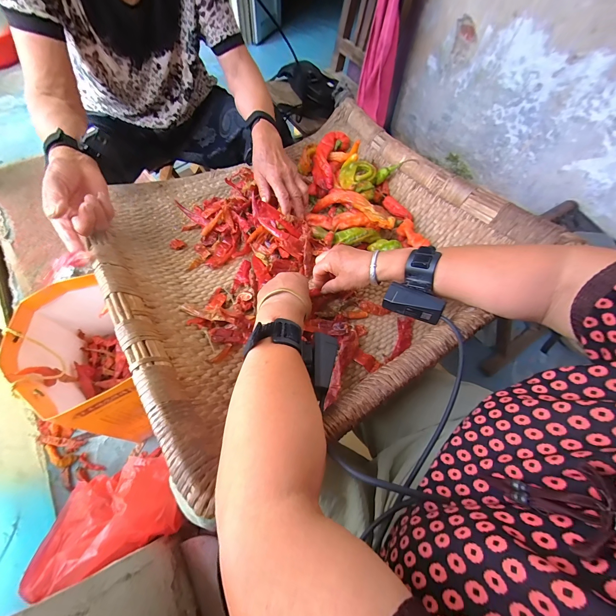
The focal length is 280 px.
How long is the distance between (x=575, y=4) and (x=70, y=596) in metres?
1.235

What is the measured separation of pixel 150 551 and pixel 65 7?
36.85 inches

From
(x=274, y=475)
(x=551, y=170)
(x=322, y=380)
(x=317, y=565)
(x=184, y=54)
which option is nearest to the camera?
(x=317, y=565)

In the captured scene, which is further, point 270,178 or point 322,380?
point 270,178

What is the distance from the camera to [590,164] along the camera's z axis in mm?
676

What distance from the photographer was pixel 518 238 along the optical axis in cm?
42.9

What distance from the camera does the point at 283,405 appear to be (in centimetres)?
21.8

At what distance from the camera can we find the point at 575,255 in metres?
0.282

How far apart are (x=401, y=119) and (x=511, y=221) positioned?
2.613ft

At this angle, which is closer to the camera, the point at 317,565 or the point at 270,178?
the point at 317,565

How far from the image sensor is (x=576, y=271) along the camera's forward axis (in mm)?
273

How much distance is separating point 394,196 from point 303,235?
237mm

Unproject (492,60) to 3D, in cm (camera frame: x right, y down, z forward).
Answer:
(48.0, -64.3, 72.7)

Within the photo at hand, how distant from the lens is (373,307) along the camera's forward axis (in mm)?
440

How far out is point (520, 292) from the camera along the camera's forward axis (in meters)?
0.299

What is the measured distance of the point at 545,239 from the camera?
0.401m

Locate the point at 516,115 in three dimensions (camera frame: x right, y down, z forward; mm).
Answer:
(550, -507, 739)

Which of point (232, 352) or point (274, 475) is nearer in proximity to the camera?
point (274, 475)

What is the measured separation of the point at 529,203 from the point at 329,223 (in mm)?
654

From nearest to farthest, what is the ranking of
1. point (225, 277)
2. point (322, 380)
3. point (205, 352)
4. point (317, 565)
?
point (317, 565) < point (322, 380) < point (205, 352) < point (225, 277)

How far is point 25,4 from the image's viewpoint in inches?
17.13

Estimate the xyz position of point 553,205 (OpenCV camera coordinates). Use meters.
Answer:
(0.671, -0.279, 0.766)

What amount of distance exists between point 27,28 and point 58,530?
2.871 feet
